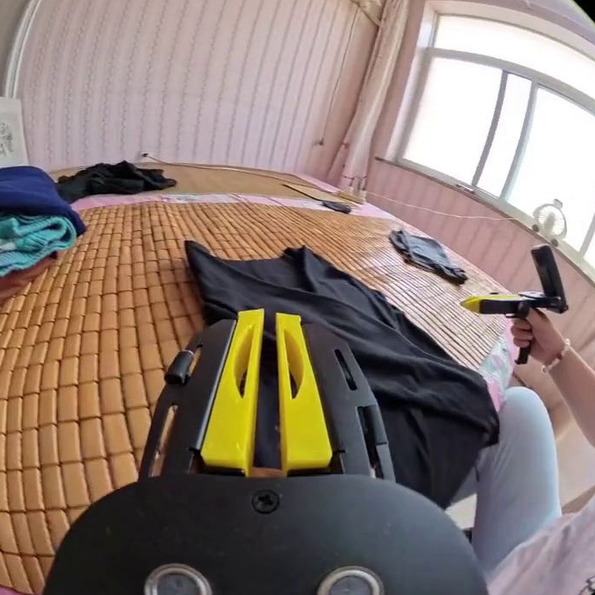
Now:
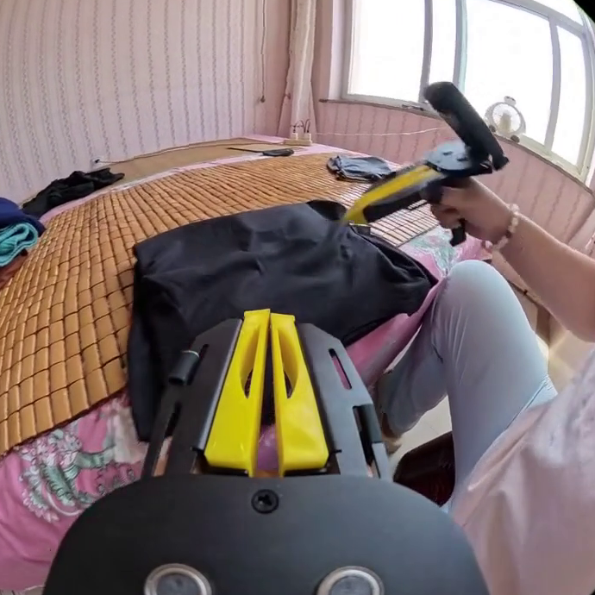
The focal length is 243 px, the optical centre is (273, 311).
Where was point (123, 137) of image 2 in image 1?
[178, 139]
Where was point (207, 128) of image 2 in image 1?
[262, 155]
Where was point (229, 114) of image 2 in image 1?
[286, 147]
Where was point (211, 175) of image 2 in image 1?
[279, 219]
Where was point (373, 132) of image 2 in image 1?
[421, 205]
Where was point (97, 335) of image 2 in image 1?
hidden
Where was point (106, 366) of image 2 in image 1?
hidden
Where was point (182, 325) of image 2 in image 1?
hidden
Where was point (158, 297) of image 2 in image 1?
hidden
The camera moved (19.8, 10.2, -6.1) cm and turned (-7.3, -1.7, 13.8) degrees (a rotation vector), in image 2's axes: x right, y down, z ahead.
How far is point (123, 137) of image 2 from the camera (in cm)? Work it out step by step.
In image 1: (178, 139)
Lens distortion: too large to triangulate
Estimated depth ≈ 143.4 cm
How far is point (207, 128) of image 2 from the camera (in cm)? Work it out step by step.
In image 1: (262, 155)
Lens distortion: too large to triangulate
Estimated depth ≈ 179.4 cm
